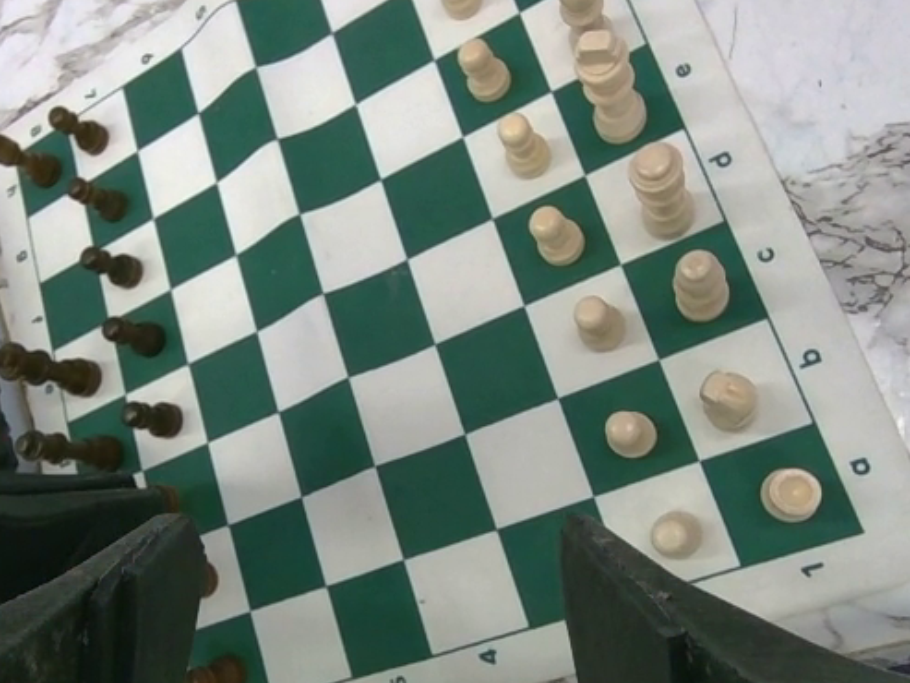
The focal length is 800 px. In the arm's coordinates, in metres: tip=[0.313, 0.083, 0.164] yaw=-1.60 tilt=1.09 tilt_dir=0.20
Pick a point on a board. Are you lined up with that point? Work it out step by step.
Board: pixel (386, 458)
Where the gripper would land if it went straight down: (559, 549)
Error right in the picture ≈ -0.065 m
Error up in the picture ≈ 0.036 m
Picture right, in the arm's axes = (cos(yaw), sin(yaw)) = (cos(-1.60), sin(-1.60)) = (-0.029, -1.000)
Picture up, in the arm's axes = (-sin(yaw), cos(yaw)) = (1.000, -0.029)
Move = error right · picture right + error up · picture up = -0.065 · (-0.029, -1.000) + 0.036 · (1.000, -0.029) = (0.038, 0.064) m
New position = tip + move = (0.313, 0.083) + (0.038, 0.064) = (0.351, 0.147) m
Distance to move = √(0.038² + 0.064²) = 0.074 m
Lined up (within 0.02 m)? 0.074 ≥ 0.02, so no
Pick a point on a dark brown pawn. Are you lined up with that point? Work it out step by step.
Dark brown pawn: pixel (82, 130)
Where the gripper would land if it went straight down: (559, 549)
Error right in the picture ≈ -0.214 m
Error up in the picture ≈ 0.199 m
Picture right, in the arm's axes = (cos(yaw), sin(yaw)) = (cos(-1.60), sin(-1.60)) = (-0.029, -1.000)
Picture up, in the arm's axes = (-sin(yaw), cos(yaw)) = (1.000, -0.029)
Move = error right · picture right + error up · picture up = -0.214 · (-0.029, -1.000) + 0.199 · (1.000, -0.029) = (0.205, 0.208) m
New position = tip + move = (0.313, 0.083) + (0.205, 0.208) = (0.518, 0.291) m
Distance to move = √(0.205² + 0.208²) = 0.292 m
Lined up (within 0.02 m)? 0.292 ≥ 0.02, so no
